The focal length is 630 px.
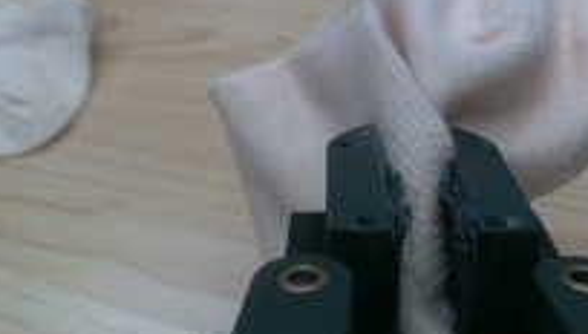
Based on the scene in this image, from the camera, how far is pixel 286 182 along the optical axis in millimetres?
117

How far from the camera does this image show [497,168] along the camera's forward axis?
0.087m

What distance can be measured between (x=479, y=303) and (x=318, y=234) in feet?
0.077

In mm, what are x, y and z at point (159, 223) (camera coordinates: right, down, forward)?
(-45, 19, 218)

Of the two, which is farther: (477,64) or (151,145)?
(151,145)

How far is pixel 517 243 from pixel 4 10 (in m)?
0.274

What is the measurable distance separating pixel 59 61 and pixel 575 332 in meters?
0.246

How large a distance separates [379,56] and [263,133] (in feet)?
0.096

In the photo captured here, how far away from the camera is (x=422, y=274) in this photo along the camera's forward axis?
86mm

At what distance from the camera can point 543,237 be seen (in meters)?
0.076

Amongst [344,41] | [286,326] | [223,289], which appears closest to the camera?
[286,326]

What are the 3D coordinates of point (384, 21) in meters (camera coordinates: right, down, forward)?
(0.018, -0.028, 0.118)

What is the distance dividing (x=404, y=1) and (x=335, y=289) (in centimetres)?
6.8

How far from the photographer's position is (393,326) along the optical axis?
0.080 meters

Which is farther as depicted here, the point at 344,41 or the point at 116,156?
the point at 116,156

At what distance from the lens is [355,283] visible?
77 millimetres

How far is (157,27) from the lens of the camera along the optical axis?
0.286m

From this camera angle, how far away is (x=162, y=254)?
0.210 m

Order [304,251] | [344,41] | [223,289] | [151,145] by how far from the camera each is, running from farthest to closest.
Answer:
[151,145] → [223,289] → [344,41] → [304,251]

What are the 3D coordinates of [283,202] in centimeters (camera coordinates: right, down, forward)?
(-0.2, 0.7, 11.8)

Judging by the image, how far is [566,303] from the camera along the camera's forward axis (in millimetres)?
65

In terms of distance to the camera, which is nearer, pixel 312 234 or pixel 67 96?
pixel 312 234

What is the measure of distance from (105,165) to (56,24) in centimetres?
7.1
